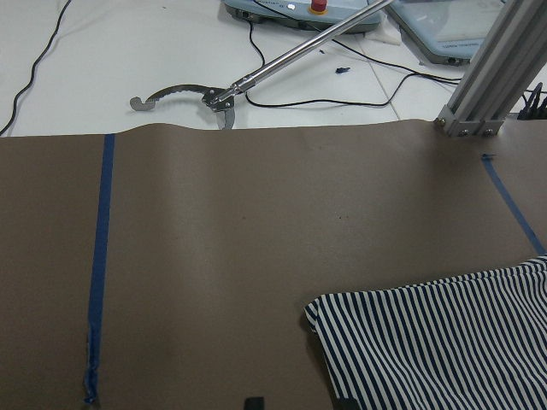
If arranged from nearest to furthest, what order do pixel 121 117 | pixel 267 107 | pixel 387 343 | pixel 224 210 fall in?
pixel 387 343
pixel 224 210
pixel 121 117
pixel 267 107

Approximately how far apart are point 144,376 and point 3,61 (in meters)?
0.584

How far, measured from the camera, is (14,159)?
37.0 cm

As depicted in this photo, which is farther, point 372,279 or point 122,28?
point 122,28

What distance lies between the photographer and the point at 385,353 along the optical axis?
0.302 m

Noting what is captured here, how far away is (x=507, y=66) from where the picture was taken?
1.263 feet

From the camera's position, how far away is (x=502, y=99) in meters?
0.423

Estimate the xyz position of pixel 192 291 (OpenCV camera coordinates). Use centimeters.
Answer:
(-6.4, 6.7, 31.5)

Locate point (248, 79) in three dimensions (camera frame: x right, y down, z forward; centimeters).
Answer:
(-3.8, -19.3, 59.6)

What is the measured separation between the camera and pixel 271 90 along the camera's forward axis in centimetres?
64.6

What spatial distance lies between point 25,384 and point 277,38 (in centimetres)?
66.5

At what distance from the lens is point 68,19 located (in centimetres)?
69.6

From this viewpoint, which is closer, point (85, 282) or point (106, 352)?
point (106, 352)

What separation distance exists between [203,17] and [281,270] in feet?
1.966

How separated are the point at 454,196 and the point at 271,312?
231mm

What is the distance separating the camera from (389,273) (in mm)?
347

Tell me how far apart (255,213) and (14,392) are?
221 millimetres

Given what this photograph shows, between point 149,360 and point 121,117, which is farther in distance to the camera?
point 121,117

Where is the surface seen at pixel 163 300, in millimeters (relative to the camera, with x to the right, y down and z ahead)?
(-85, 72, 308)

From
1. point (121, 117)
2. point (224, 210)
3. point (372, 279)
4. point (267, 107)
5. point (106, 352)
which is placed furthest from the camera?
point (267, 107)

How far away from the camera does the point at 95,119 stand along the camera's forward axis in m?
0.561

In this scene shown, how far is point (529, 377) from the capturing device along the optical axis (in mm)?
303

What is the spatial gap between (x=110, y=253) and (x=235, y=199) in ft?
0.386
